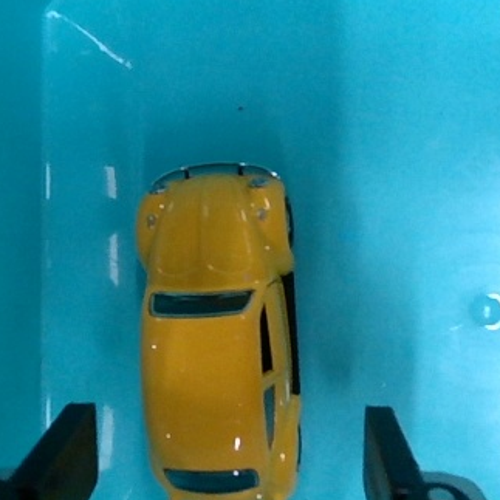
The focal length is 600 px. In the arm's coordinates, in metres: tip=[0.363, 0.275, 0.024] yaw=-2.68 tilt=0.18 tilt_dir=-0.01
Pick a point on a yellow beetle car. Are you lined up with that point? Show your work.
Yellow beetle car: at (219, 345)
Spot straight below the gripper: (230, 430)
Error right in the image ~ -0.001 m
Error up in the image ~ 0.025 m
Image right, in the arm's axes = (cos(yaw), sin(yaw)) = (cos(-2.68), sin(-2.68)) = (-0.895, -0.445)
Image up, in the arm's axes = (-sin(yaw), cos(yaw)) = (0.445, -0.895)
Move = error right * image right + error up * image up = -0.001 * (-0.895, -0.445) + 0.025 * (0.445, -0.895) = (0.012, -0.022) m
New position = tip + move = (0.363, 0.275) + (0.012, -0.022) = (0.375, 0.253) m
Distance to move = sqrt(0.012**2 + (-0.022)**2) = 0.025 m
Lined up (within 0.02 m)? 0.025 >= 0.02, so no
